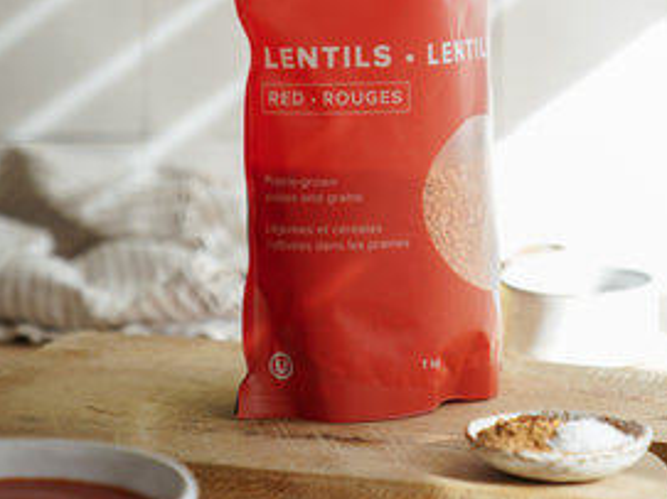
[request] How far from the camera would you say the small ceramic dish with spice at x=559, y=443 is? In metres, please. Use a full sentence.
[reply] The small ceramic dish with spice at x=559, y=443 lies at roughly 0.940m from the camera.
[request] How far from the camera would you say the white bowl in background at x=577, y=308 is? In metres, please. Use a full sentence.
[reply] The white bowl in background at x=577, y=308 lies at roughly 1.158m from the camera.
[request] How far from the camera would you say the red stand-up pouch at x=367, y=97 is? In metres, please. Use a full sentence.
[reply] The red stand-up pouch at x=367, y=97 lies at roughly 1.024m from the camera.
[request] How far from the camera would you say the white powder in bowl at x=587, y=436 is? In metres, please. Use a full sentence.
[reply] The white powder in bowl at x=587, y=436 lies at roughly 0.940m from the camera.
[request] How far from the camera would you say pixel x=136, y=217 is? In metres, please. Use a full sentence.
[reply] Pixel x=136, y=217 lies at roughly 1.476m from the camera.
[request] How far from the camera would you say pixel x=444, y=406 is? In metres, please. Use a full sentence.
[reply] Pixel x=444, y=406 lies at roughly 1.049m from the camera.
